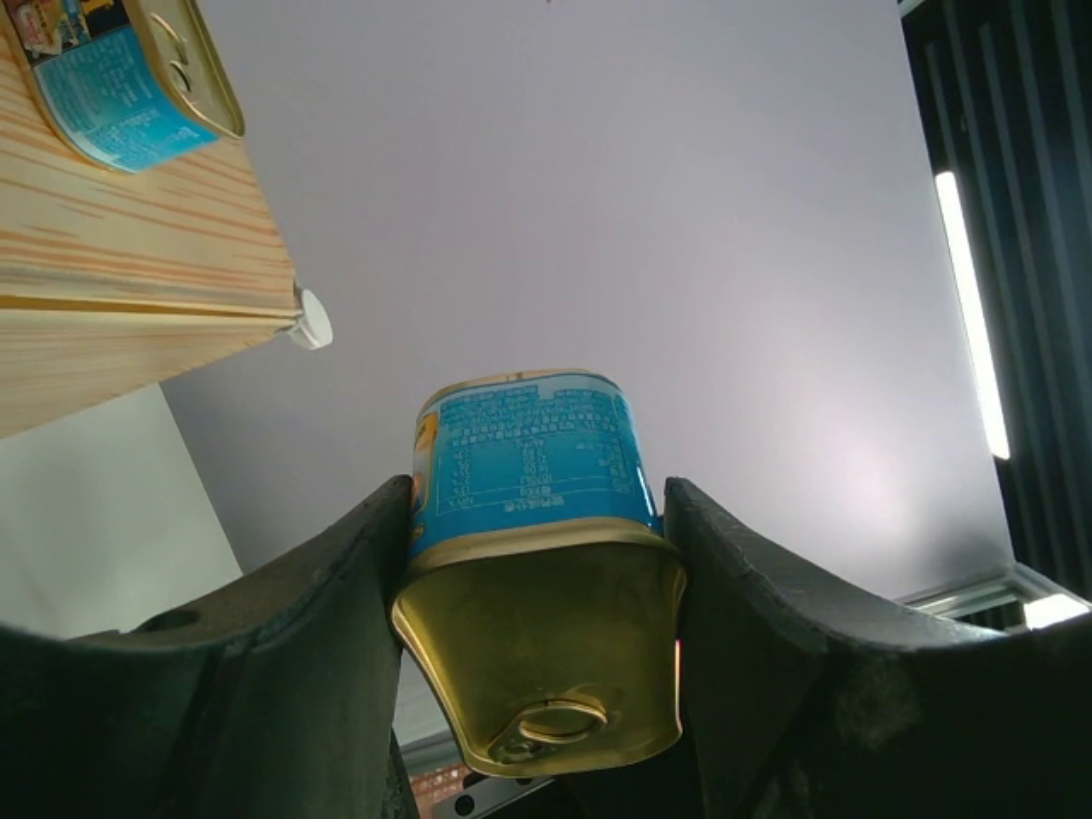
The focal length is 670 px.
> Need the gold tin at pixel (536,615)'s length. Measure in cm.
9.5
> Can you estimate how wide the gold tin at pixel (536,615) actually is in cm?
4.8
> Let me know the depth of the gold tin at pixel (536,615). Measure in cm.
12.4
